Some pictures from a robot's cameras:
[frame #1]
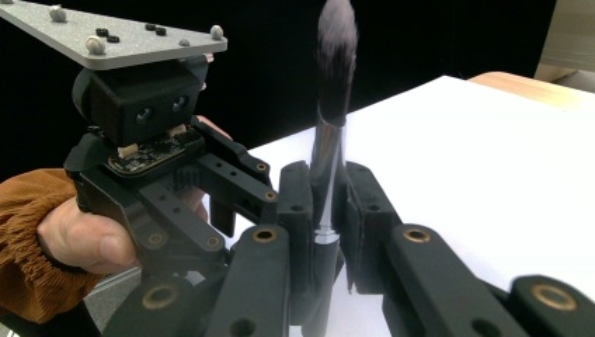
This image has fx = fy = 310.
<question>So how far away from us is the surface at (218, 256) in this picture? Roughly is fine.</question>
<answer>12 centimetres</answer>
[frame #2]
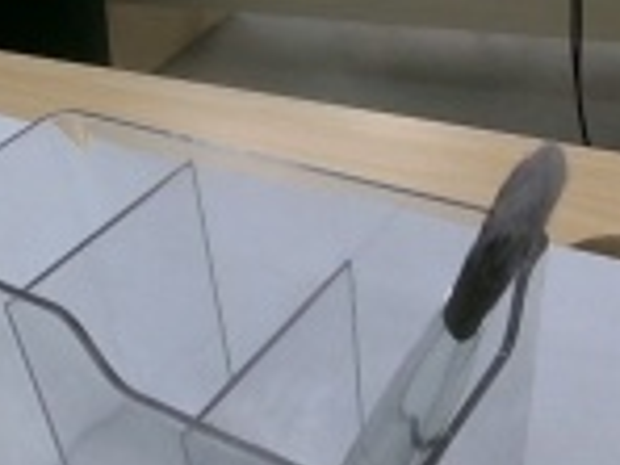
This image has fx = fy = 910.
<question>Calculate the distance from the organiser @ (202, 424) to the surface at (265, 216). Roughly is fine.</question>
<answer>6 centimetres</answer>
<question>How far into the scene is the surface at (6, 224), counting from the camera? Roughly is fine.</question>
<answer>22 centimetres</answer>
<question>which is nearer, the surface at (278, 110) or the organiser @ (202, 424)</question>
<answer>The organiser @ (202, 424)</answer>
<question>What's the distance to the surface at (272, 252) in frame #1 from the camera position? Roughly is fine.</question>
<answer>6 centimetres</answer>
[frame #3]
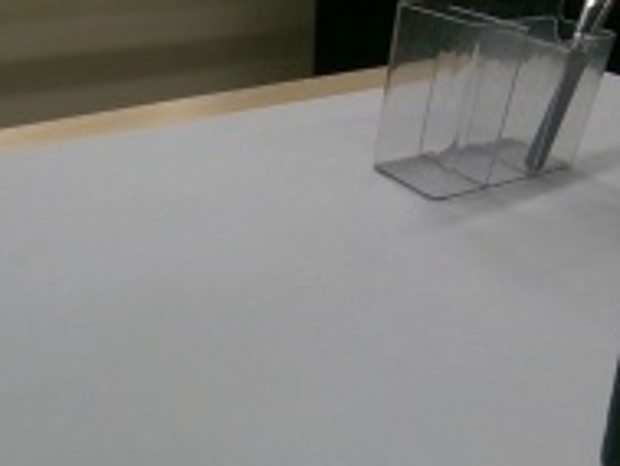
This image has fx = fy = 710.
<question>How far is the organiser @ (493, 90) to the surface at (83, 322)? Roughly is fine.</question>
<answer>26 centimetres</answer>
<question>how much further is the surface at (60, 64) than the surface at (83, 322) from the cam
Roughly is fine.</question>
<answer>128 centimetres</answer>
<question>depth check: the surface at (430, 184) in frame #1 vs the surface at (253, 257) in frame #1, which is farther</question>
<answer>The surface at (430, 184) in frame #1</answer>
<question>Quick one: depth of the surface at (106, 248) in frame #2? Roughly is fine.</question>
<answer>19 centimetres</answer>
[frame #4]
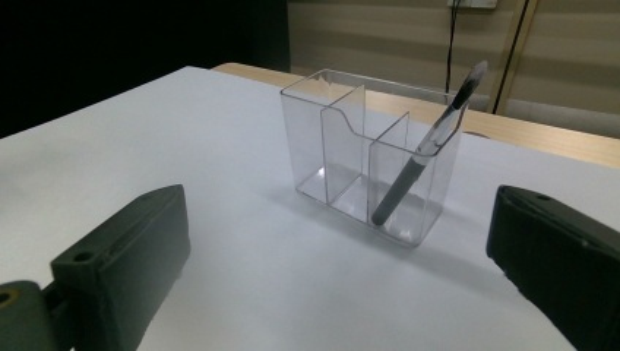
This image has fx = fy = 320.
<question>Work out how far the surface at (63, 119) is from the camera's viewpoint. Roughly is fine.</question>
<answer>49 centimetres</answer>
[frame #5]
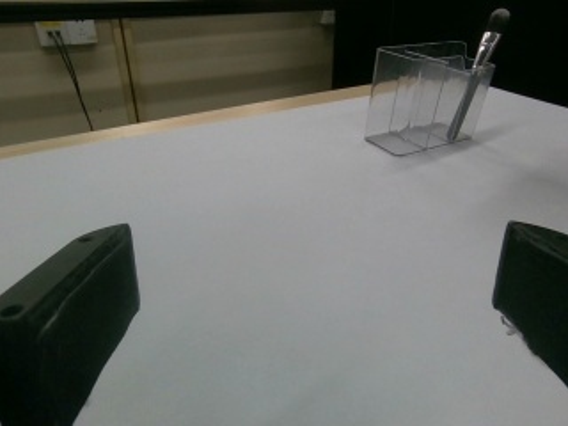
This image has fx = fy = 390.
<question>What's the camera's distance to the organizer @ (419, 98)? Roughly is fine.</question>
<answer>38 centimetres</answer>
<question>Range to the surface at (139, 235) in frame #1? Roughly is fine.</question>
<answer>12 centimetres</answer>
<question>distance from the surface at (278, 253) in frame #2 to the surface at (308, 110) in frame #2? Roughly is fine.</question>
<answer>28 centimetres</answer>
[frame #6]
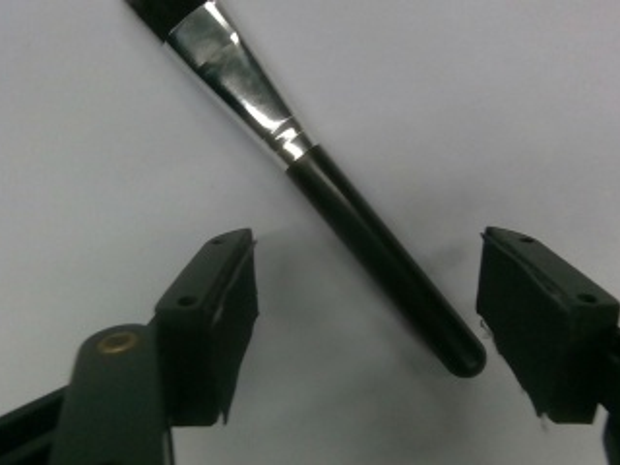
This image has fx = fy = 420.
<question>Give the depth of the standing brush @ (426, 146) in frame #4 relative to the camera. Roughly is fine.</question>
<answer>20 centimetres</answer>
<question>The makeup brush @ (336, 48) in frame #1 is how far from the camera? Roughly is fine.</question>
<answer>7 centimetres</answer>
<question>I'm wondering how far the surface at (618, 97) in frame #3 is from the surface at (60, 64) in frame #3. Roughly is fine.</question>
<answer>125 centimetres</answer>
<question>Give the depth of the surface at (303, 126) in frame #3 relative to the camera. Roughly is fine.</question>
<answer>53 centimetres</answer>
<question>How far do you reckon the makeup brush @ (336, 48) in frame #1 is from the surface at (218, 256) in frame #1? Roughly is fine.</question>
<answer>9 centimetres</answer>
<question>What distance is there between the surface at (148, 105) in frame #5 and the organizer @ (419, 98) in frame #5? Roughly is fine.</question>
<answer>135 centimetres</answer>
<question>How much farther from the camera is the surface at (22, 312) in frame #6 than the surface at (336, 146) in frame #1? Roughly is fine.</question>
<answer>4 centimetres</answer>
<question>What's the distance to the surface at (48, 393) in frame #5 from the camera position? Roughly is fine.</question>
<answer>6 centimetres</answer>
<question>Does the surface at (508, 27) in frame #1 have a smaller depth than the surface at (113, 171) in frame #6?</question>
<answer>No</answer>
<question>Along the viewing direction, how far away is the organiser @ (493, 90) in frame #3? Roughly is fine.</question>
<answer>42 centimetres</answer>
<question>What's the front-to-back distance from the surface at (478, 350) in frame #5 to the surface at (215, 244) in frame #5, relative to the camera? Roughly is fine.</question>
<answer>7 centimetres</answer>
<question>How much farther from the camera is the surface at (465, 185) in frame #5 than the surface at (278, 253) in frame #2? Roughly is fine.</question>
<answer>16 centimetres</answer>
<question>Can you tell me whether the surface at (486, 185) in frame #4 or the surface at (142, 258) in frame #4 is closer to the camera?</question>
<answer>The surface at (142, 258) in frame #4</answer>
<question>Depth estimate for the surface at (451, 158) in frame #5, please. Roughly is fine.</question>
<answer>42 centimetres</answer>
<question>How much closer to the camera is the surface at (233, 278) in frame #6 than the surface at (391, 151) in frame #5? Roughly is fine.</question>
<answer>34 centimetres</answer>
